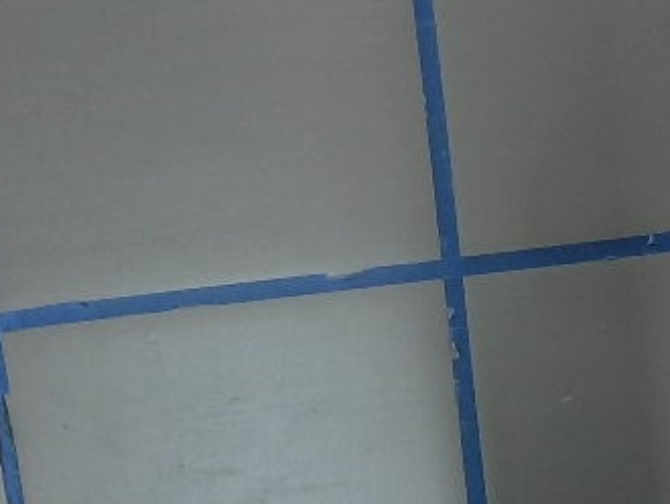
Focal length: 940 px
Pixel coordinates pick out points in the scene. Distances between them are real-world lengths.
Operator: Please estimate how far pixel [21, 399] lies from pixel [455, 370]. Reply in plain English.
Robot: They're about 22.8 cm apart.
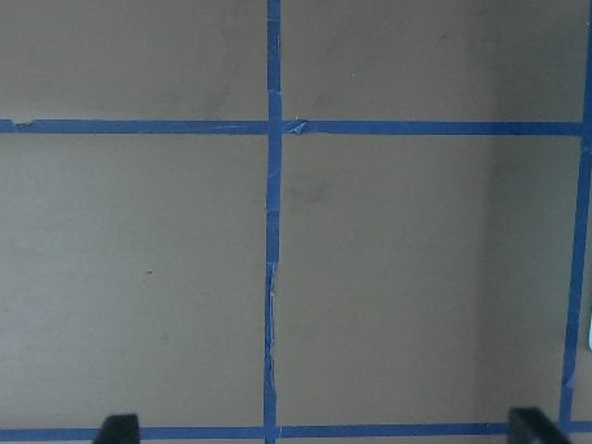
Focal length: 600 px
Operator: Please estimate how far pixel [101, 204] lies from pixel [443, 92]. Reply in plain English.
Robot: They're about 26.9 cm apart.
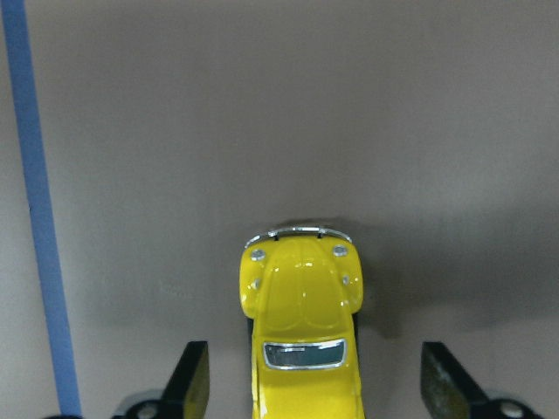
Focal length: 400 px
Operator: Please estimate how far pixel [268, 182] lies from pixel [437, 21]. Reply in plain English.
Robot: They're about 9.3 cm apart.
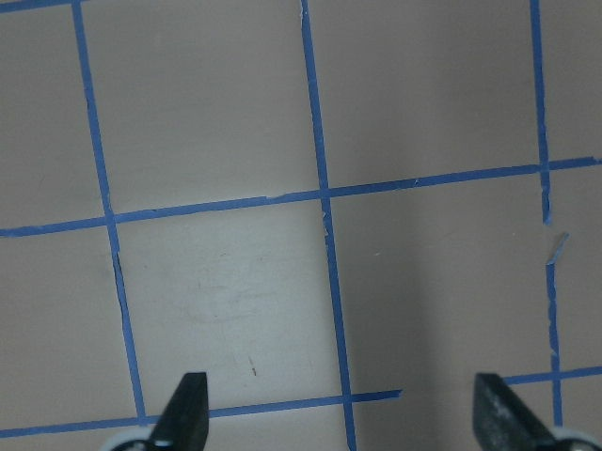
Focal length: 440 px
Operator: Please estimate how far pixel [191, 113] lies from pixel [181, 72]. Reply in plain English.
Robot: They're about 4.4 cm apart.
